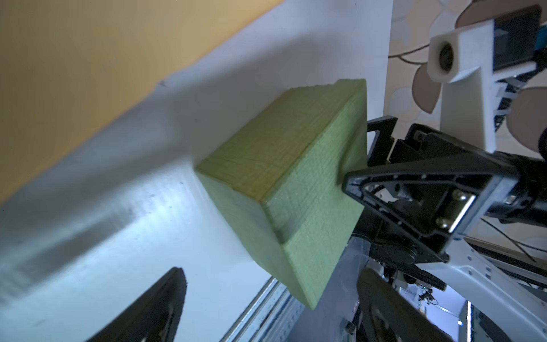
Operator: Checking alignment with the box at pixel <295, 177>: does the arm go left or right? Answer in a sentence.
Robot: In this image, the box at pixel <295, 177> sits on the gripper's right.
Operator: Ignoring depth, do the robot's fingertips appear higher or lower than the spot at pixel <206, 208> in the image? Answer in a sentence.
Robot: The robot's fingertips are lower in the image.
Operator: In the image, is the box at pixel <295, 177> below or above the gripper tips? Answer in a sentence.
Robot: In the image, the box at pixel <295, 177> is above the gripper tips.
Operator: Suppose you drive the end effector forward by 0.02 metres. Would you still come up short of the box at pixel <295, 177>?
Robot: yes
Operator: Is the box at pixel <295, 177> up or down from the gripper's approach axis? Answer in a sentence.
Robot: In the gripper's own frame, the vertical direction toward the box at pixel <295, 177> is up.
